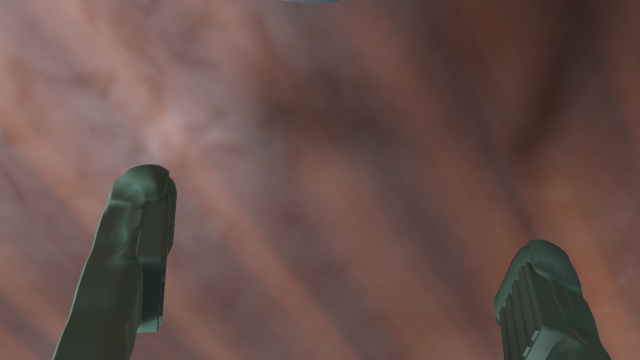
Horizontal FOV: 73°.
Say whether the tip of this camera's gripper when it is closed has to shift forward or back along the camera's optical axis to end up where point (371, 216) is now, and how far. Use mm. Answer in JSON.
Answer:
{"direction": "forward", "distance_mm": 63}

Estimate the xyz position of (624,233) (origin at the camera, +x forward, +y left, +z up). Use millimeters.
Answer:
(198, -139, -24)

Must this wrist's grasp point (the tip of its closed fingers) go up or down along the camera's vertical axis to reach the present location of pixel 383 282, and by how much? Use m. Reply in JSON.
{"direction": "down", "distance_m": 0.031}

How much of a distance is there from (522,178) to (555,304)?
9.2 cm

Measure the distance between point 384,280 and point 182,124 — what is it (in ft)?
0.388

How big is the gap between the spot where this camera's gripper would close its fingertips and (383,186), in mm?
63

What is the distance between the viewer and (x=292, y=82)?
0.568 ft

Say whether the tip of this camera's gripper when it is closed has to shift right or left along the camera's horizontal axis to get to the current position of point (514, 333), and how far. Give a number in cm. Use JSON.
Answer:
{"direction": "right", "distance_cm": 4.3}

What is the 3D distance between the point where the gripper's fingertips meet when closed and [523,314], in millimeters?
53

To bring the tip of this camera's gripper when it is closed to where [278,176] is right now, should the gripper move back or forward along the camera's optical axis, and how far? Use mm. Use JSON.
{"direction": "forward", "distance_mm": 56}

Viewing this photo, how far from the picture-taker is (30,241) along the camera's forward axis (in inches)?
8.11

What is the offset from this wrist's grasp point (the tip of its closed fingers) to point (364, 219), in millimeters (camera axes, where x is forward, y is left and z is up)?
(64, -13, 1)

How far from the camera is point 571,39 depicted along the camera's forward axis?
16.5 cm

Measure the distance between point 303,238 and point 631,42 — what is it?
0.153 meters

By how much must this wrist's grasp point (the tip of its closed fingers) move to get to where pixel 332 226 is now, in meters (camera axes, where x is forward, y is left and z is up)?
(0.065, 0.001, -0.002)

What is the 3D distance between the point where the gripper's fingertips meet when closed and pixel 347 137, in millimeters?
61

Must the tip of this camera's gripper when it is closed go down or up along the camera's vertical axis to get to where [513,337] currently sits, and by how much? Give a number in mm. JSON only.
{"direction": "down", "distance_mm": 22}

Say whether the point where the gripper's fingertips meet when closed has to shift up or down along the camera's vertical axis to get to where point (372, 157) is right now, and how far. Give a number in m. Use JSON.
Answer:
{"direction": "up", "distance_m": 0.029}

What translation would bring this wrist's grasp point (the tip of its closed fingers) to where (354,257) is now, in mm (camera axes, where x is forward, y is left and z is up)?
(72, -9, -18)

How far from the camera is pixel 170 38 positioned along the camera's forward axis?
0.167 metres
